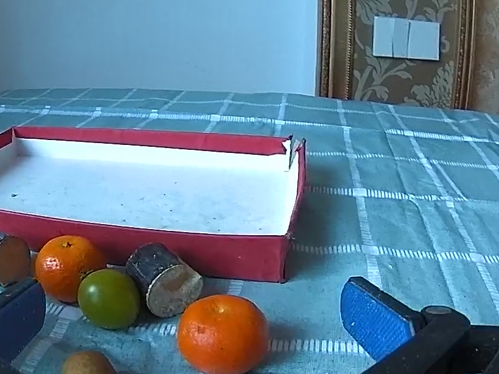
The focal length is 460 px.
To slide the light switch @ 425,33 toward the green tomato @ 107,293, which way do I push it, right or left, from the camera's view? left
If pixel rows were numbered from the bottom of the photo upward, which of the green tomato @ 107,293 or the light switch would sit on a lower-numbered row? the green tomato
If this photo were flipped vertically, top to bottom, would the light switch be on the left or right side of the green tomato @ 107,293? right
Would the green tomato @ 107,293 need a longer hook than the light switch to pull it in to the camera? no
Would the light switch take up more of the picture if it were relocated to the green tomato @ 107,293's position? yes
